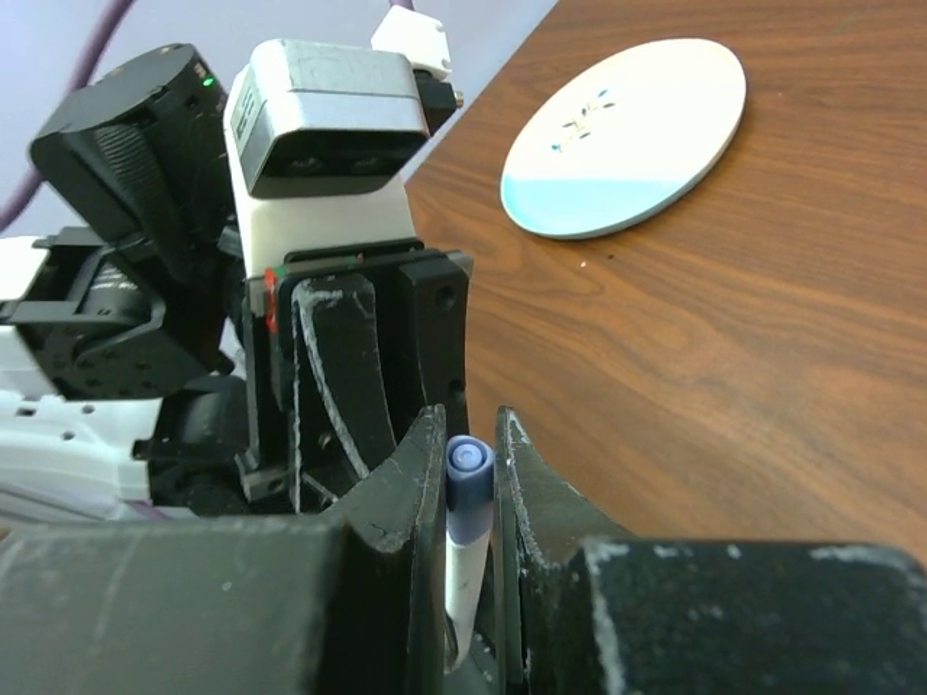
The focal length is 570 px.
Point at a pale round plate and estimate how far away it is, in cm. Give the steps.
Location: (632, 133)
Edge pixels: (510, 215), (739, 63)
Size in the image = √((739 − 510)² + (215 − 63)²) = 275 px
Real size ≈ 20.3 cm
Depth = focal length × real size / size in the image = 570 × 20.3 / 275 = 42.1 cm
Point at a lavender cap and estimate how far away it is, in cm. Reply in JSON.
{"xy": [471, 456], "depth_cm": 13.0}
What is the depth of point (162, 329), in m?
0.235
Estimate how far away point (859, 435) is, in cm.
26.8
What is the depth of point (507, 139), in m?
0.575
